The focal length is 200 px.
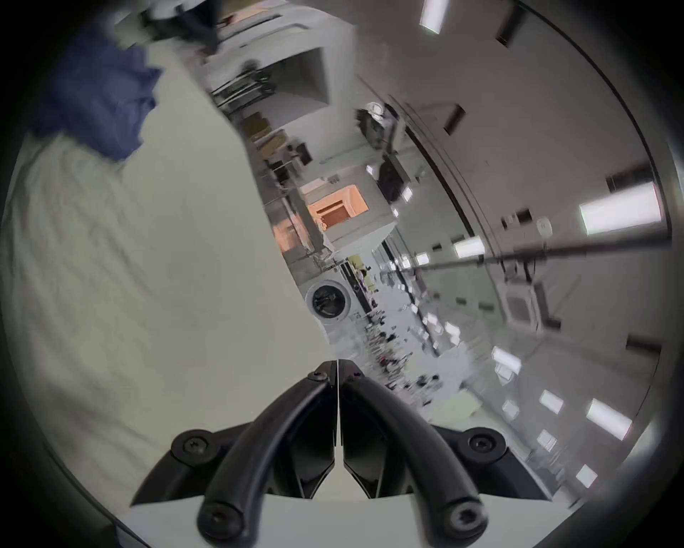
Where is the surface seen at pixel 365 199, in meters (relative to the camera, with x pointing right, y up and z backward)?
(0.813, 2.638, -6.748)

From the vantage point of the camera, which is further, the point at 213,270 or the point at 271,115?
the point at 271,115

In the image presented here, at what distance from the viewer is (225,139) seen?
28.79 inches

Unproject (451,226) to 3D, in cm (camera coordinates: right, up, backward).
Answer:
(431.0, 189.3, -712.1)

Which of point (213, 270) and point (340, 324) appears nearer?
point (213, 270)

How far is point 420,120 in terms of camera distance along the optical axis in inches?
200.25

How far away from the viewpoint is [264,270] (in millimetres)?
663

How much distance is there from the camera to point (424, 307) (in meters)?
9.030

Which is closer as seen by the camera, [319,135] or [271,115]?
[271,115]

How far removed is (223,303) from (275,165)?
238.64 inches

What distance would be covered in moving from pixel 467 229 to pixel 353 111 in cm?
456.1

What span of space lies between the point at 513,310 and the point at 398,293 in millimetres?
6121

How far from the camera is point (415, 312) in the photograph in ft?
29.704

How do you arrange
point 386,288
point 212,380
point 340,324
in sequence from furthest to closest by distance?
point 386,288
point 340,324
point 212,380

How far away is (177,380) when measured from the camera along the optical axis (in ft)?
0.612

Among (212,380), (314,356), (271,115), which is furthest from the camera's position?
(271,115)

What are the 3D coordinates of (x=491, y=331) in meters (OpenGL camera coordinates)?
(5.343, -2.033, -5.784)

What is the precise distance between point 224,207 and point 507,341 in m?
8.740

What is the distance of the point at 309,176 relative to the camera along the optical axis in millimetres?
6088

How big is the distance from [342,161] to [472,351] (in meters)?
7.918

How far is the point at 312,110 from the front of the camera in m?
4.145

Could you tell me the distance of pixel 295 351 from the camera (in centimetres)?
57.8

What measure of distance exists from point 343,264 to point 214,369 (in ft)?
5.863
